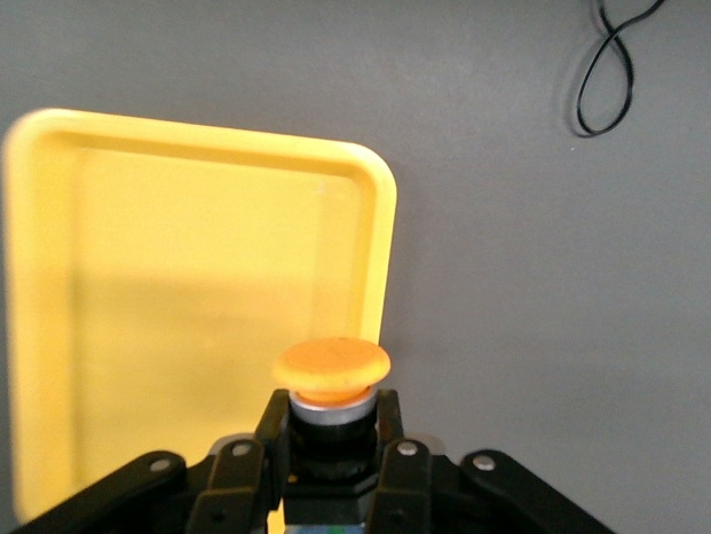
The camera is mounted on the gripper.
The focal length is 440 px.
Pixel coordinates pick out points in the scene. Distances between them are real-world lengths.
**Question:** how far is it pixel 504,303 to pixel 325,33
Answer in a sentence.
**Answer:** I'd say 24.8 centimetres.

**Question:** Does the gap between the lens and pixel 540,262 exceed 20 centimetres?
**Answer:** Yes.

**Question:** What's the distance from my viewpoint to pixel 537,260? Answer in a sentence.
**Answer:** It's 35.7 centimetres away.

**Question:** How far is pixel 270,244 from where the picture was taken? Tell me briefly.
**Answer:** Somewhere near 34.0 centimetres.

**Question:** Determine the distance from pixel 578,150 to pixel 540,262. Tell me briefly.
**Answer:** About 9.1 centimetres, straight-line.

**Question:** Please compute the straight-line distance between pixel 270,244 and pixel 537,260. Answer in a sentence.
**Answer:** I'd say 21.3 centimetres.

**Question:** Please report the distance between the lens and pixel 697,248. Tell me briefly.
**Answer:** About 36.2 centimetres from the camera.

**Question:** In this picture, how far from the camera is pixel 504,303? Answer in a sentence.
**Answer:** The camera is 36.2 centimetres from pixel 504,303.

